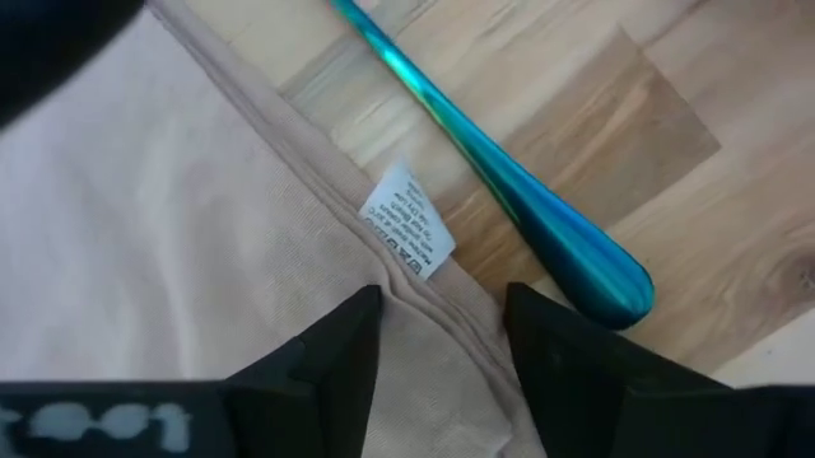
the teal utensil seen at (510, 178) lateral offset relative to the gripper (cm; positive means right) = 1.4
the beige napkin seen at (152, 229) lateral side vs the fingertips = left
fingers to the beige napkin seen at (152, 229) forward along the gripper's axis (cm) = 1.6
